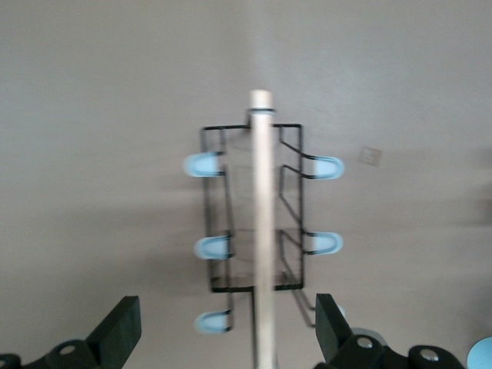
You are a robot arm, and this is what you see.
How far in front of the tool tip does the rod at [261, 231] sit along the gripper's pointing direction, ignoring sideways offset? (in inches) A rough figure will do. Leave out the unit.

3

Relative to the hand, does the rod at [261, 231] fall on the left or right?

right

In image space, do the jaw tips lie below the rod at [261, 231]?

yes

